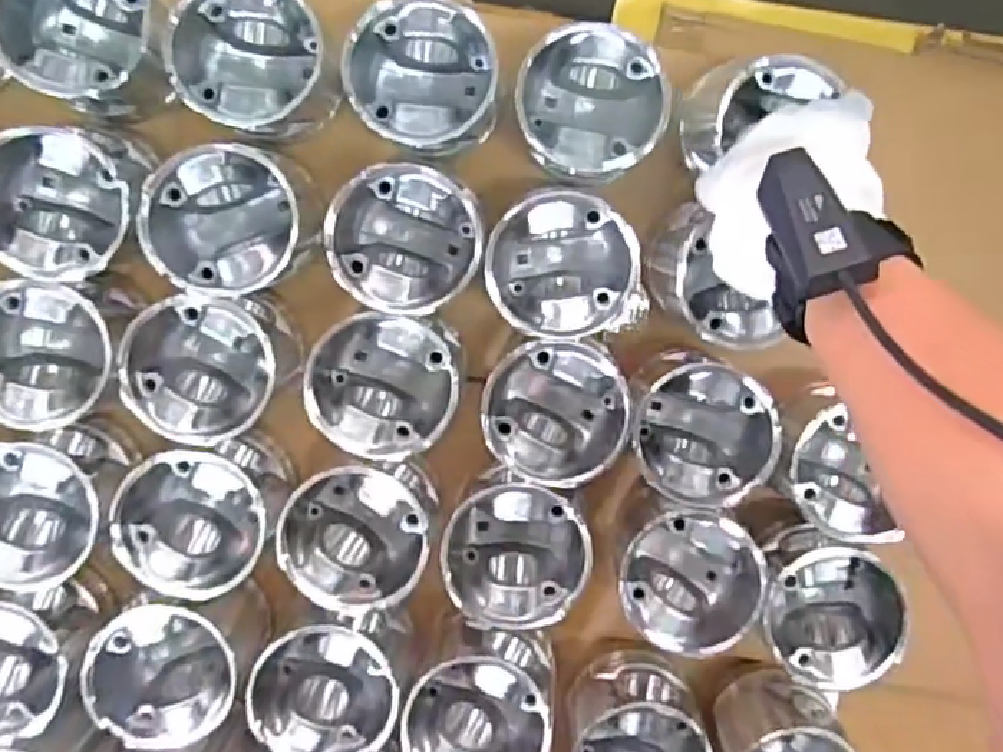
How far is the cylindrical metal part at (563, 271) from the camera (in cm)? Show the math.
Edges: (483, 262), (641, 262)
Actual size ~ 10.3 cm
Apparent size = 641 - 483 = 158 px
Focal length ~ 850 px
Distance = focal length * actual size / apparent size = 850 * 10.3 / 158 = 55.4 cm
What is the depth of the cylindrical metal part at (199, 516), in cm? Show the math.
Edges: (107, 525), (270, 525)
Actual size ~ 10.8 cm
Apparent size = 270 - 107 = 163 px
Distance = focal length * actual size / apparent size = 850 * 10.8 / 163 = 56.3 cm
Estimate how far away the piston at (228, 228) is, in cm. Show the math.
Edges: (136, 218), (317, 218)
Actual size ~ 11.9 cm
Apparent size = 317 - 136 = 181 px
Distance = focal length * actual size / apparent size = 850 * 11.9 / 181 = 55.9 cm
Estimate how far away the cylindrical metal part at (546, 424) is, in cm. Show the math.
Edges: (480, 414), (631, 414)
Actual size ~ 10.2 cm
Apparent size = 631 - 480 = 151 px
Distance = focal length * actual size / apparent size = 850 * 10.2 / 151 = 57.4 cm
